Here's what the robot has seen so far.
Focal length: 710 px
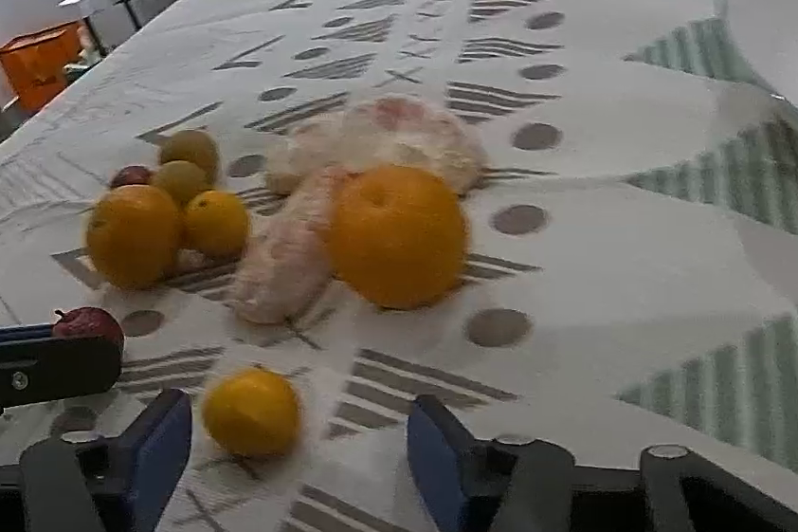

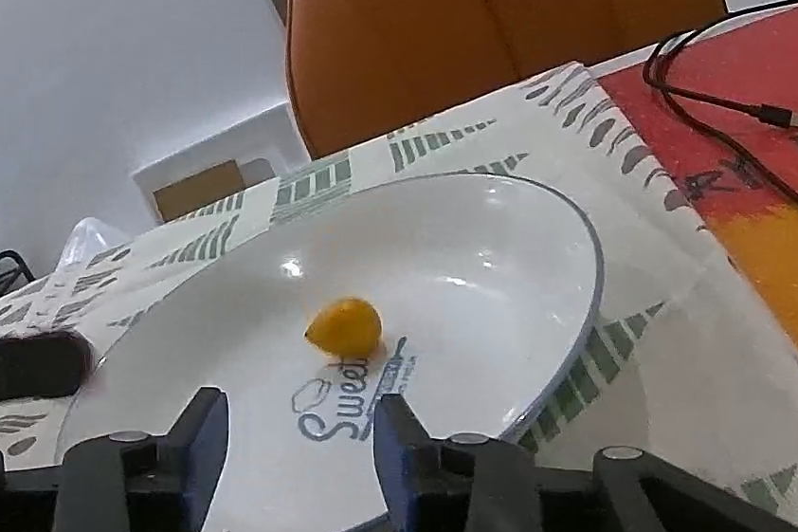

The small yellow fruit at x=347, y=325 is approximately 0.03 m in width.
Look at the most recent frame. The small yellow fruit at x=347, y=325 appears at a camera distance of 0.27 m.
